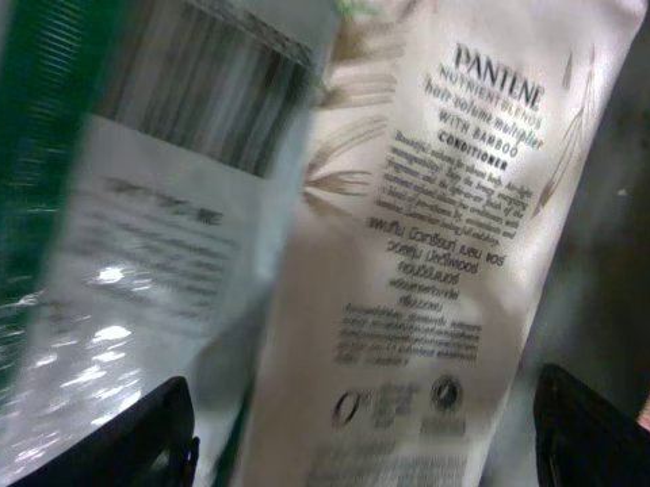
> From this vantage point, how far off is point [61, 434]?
10.1 cm.
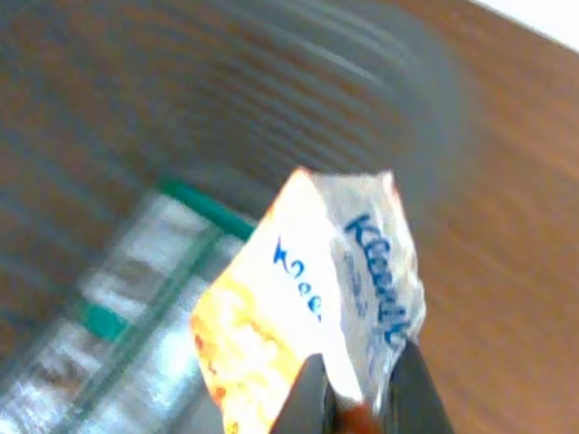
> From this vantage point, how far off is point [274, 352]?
10.1 cm.
